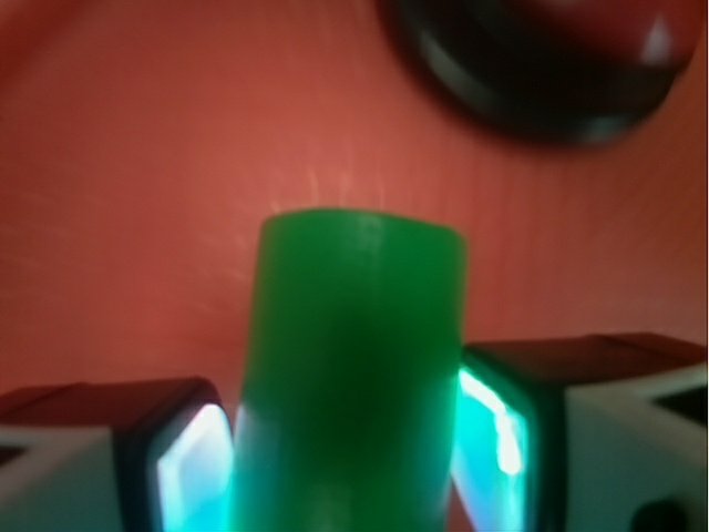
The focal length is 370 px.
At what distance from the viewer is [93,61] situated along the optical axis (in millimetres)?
98

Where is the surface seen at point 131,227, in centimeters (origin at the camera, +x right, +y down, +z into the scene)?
(-5.7, -1.2, 9.9)

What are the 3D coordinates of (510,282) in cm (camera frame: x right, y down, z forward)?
(4.9, 0.3, 10.2)

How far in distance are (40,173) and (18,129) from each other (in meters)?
0.02

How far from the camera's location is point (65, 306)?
3.87 inches

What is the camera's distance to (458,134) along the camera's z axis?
10.2 cm

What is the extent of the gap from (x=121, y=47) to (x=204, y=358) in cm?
9.2

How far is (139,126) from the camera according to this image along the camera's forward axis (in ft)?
0.33

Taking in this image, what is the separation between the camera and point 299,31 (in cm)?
10.1

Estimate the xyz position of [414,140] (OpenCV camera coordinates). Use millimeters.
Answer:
(22, -37, 102)

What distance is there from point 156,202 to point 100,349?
44mm

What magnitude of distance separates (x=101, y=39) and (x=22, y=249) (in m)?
0.07

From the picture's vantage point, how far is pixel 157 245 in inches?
3.89

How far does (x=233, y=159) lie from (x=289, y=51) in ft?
0.11

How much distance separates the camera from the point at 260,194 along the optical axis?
0.10 metres

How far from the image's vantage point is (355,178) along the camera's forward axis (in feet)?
0.33

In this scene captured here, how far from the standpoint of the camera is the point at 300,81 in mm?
101
